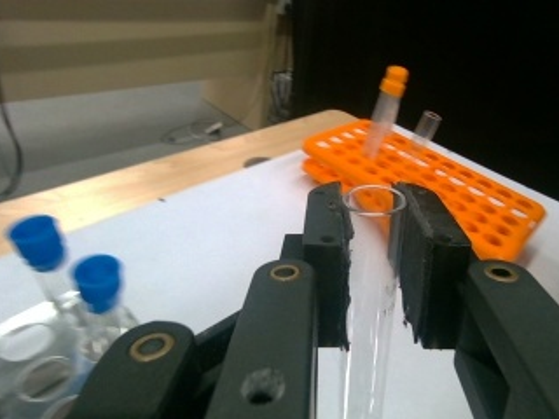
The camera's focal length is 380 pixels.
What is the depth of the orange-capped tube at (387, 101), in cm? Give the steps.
True span ≈ 10.1 cm
Edge pixels: (371, 158), (398, 67)
Span in pixels = √((398 − 371)² + (158 − 67)²) = 95 px
Depth = focal length × true span ÷ span in pixels = 380 × 10.1 ÷ 95 = 40.4 cm
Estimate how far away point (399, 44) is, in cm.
121.4
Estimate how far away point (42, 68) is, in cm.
120.0
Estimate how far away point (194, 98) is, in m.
2.183
